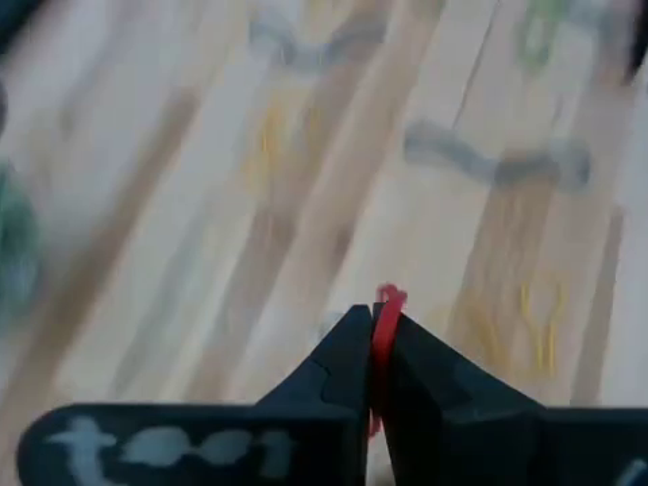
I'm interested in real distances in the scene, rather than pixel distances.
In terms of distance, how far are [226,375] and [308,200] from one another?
0.149 meters

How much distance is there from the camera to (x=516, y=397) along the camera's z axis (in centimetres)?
6.3

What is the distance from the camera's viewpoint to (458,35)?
39.2 cm

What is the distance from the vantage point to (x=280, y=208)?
357 mm

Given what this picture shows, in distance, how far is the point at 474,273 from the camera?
1.060ft

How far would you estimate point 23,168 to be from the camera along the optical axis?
39.6cm

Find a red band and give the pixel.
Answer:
(382,324)

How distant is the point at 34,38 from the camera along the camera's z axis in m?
0.444

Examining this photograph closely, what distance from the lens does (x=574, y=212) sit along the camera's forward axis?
12.97 inches

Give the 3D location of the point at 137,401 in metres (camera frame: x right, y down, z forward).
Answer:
(-0.136, 0.116, 0.319)

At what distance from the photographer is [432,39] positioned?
39.4 centimetres

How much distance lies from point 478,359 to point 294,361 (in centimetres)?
13.1

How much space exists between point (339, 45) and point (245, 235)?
199 mm

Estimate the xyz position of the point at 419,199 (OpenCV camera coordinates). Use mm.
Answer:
(76, -35, 346)

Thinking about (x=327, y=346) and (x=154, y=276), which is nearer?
(x=327, y=346)

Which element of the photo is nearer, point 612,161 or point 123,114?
point 612,161

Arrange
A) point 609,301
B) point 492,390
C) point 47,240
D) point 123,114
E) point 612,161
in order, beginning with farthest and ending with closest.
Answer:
point 123,114, point 47,240, point 612,161, point 609,301, point 492,390

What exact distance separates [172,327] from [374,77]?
27.0 centimetres
